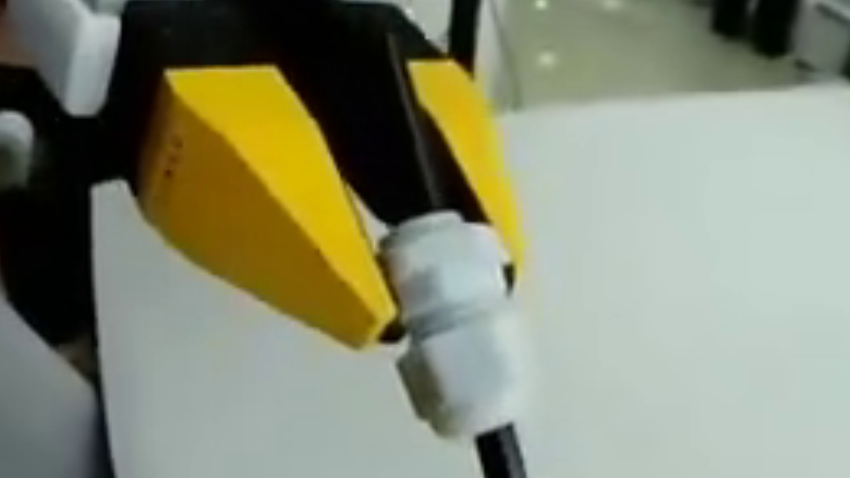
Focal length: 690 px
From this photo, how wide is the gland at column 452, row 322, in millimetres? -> 16 mm
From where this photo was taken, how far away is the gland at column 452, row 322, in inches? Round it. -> 4 in
